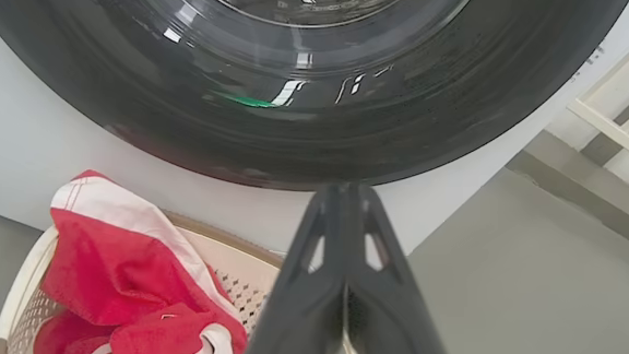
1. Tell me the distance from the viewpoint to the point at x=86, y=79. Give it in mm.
Roughly 434mm from the viewpoint.
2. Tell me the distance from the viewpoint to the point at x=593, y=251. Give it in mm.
Roughly 1501mm from the viewpoint.
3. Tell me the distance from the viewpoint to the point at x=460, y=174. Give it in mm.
Roughly 538mm from the viewpoint.
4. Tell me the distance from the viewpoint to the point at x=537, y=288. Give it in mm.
Roughly 1184mm from the viewpoint.
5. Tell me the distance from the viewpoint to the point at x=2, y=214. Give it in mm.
Roughly 590mm from the viewpoint.
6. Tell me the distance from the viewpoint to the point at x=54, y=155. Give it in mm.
Roughly 528mm from the viewpoint.
